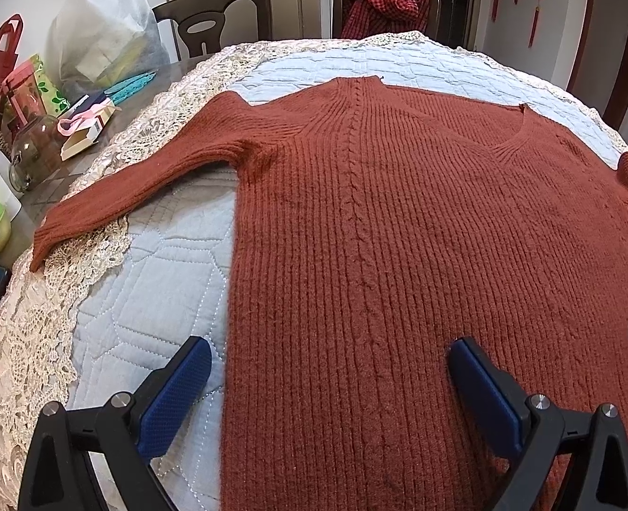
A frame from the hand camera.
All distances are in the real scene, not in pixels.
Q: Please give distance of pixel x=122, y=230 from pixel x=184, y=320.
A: 3.6 in.
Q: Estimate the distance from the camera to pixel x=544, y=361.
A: 3.7 in.
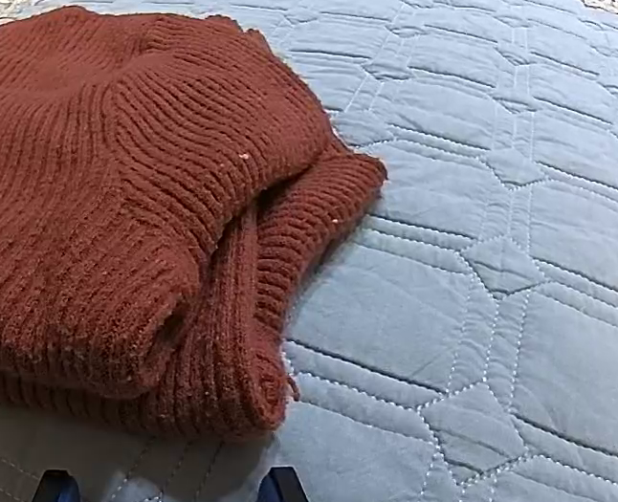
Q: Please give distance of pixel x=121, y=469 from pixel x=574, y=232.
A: 6.4 in.
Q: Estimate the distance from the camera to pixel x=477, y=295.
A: 6.6 in.
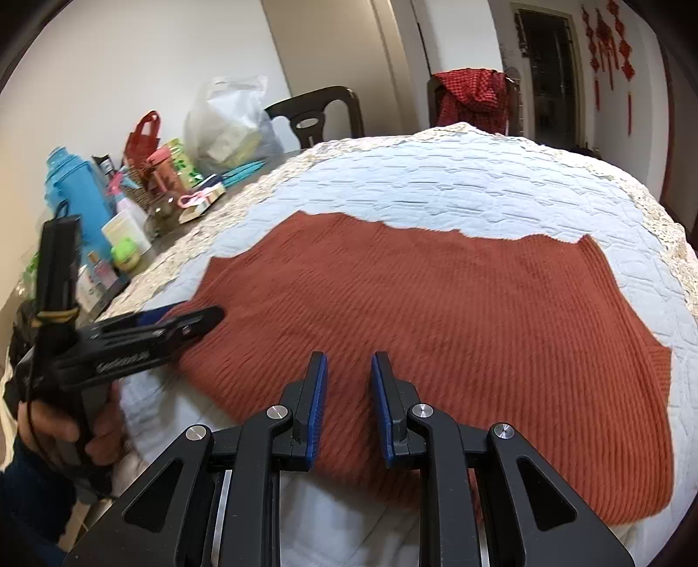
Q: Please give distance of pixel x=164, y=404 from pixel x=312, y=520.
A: 5.5 in.
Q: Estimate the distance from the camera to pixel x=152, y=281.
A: 12.6 in.
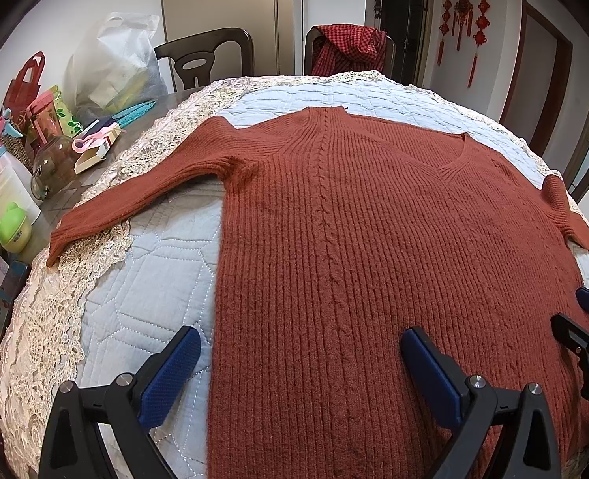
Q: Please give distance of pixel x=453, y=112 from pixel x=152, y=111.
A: 25.8 in.
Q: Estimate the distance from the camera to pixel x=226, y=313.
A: 4.3 in.
